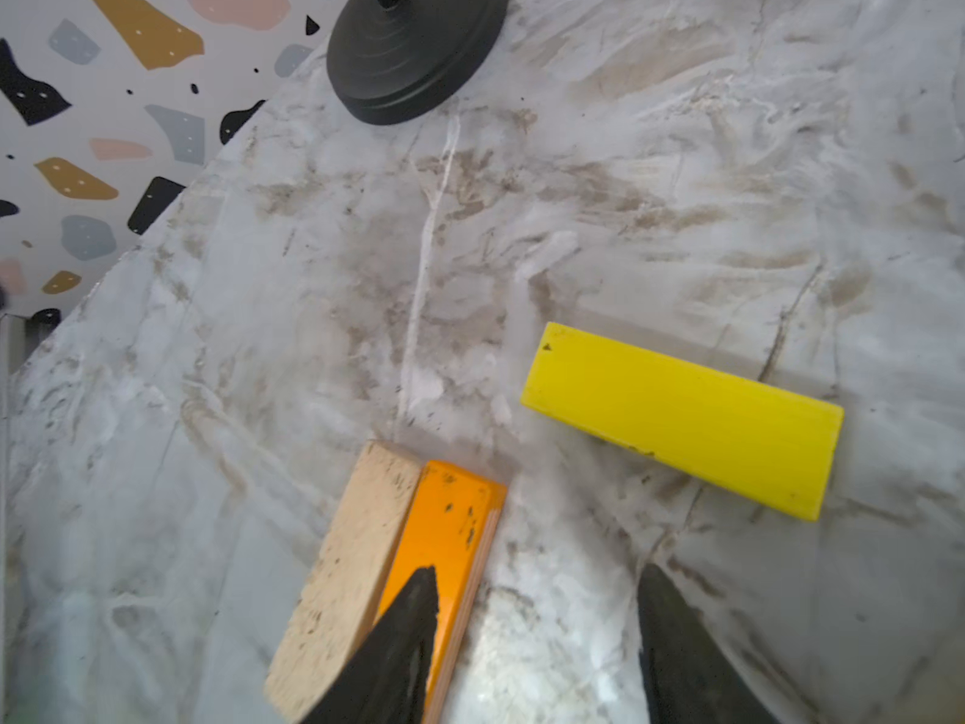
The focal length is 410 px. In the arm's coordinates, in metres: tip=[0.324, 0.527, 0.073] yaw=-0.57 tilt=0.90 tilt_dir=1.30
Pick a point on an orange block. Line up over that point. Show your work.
Orange block: pixel (447, 531)
Spot straight below the gripper: (586, 573)
Error right in the picture: about -0.044 m
Error up in the picture: about 0.011 m
Picture right, in the arm's axes = (cos(yaw), sin(yaw)) = (cos(-0.57), sin(-0.57)) = (0.842, -0.540)
Picture up, in the arm's axes = (-sin(yaw), cos(yaw)) = (0.540, 0.842)
Move = error right * picture right + error up * picture up = -0.044 * (0.842, -0.540) + 0.011 * (0.540, 0.842) = (-0.031, 0.033) m
Target = tip + move = (0.324, 0.527) + (-0.031, 0.033) = (0.293, 0.560) m
Length of the move = sqrt((-0.031)^2 + 0.033^2) = 0.045 m
Lined up before moving (within 0.02 m)? 0.045 >= 0.02, so no
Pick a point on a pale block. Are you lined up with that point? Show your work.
Pale block: pixel (353, 548)
Spot straight below the gripper: (586, 573)
Error right in the picture: about -0.083 m
Error up in the picture: about 0.005 m
Picture right, in the arm's axes = (cos(yaw), sin(yaw)) = (cos(-0.57), sin(-0.57)) = (0.842, -0.540)
Picture up, in the arm's axes = (-sin(yaw), cos(yaw)) = (0.540, 0.842)
Move = error right * picture right + error up * picture up = -0.083 * (0.842, -0.540) + 0.005 * (0.540, 0.842) = (-0.067, 0.049) m
Target = tip + move = (0.324, 0.527) + (-0.067, 0.049) = (0.257, 0.576) m
Length of the move = sqrt((-0.067)^2 + 0.049^2) = 0.083 m
Lined up (within 0.02 m)? 0.083 >= 0.02, so no
